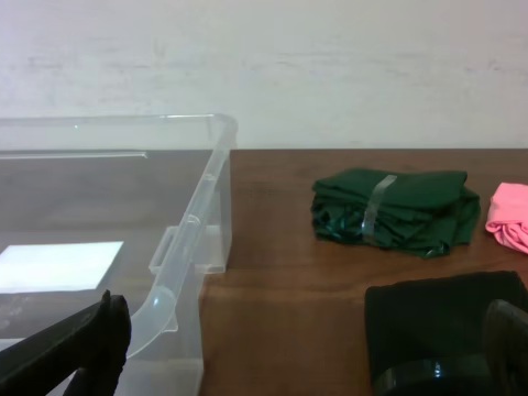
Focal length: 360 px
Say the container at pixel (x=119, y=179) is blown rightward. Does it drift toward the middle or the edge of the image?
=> The middle.
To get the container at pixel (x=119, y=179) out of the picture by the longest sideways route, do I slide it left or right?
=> Right.
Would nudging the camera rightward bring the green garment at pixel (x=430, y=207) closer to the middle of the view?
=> Yes.
